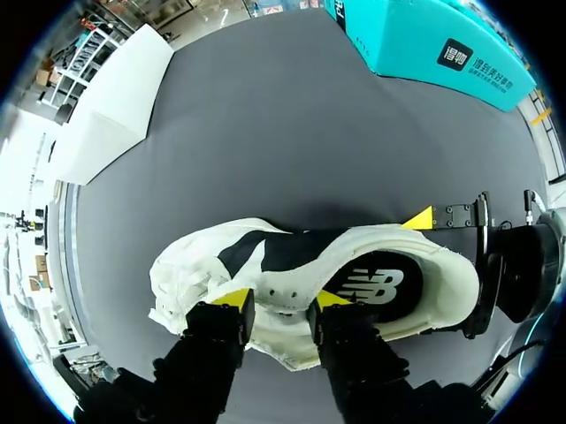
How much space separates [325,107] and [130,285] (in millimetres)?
425

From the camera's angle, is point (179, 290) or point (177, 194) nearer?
point (179, 290)

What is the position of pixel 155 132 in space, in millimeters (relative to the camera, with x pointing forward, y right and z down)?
(253, -226, -151)

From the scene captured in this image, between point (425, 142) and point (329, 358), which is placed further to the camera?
point (425, 142)

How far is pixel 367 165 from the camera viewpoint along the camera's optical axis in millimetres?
181

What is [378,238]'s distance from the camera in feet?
0.344

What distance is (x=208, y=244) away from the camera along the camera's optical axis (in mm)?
155

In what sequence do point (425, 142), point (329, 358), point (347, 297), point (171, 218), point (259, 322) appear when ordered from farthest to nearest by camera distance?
point (171, 218)
point (425, 142)
point (347, 297)
point (259, 322)
point (329, 358)

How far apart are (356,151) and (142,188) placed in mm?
321

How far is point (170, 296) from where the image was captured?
0.470 ft

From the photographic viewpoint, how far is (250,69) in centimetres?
22.2

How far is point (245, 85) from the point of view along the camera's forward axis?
220 mm

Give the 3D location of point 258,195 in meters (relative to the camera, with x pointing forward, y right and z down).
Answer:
(0.203, -0.025, -0.023)

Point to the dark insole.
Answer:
[380, 287]

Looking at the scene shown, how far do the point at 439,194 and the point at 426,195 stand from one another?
22 millimetres

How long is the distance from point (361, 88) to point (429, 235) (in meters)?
0.199

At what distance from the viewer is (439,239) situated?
0.513ft

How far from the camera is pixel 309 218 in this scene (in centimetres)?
19.0
